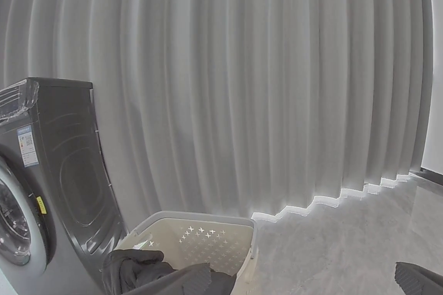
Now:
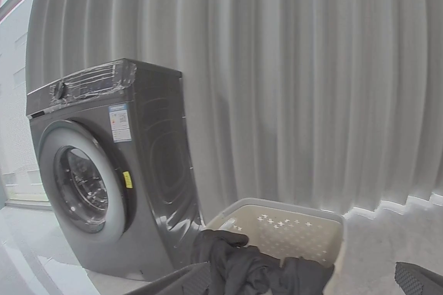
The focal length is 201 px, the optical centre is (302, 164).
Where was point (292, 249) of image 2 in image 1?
[214, 259]
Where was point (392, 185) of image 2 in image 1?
[322, 180]
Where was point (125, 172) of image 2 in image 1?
[38, 198]
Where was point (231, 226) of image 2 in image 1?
[147, 242]
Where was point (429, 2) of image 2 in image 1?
out of view
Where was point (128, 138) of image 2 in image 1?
[35, 161]
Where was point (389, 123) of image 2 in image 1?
[310, 119]
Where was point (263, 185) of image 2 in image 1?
[187, 194]
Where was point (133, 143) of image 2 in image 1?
[41, 166]
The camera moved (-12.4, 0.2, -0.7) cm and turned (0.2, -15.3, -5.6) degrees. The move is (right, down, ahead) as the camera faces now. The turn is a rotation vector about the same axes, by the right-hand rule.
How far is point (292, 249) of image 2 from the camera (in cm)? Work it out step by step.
Same point in image 1: (214, 259)
Lens distortion: too large to triangulate
Depth by eye ~ 70.3 cm
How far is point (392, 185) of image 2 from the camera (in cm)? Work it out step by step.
Same point in image 1: (322, 180)
Lens distortion: too large to triangulate
Depth by eye ~ 125.1 cm
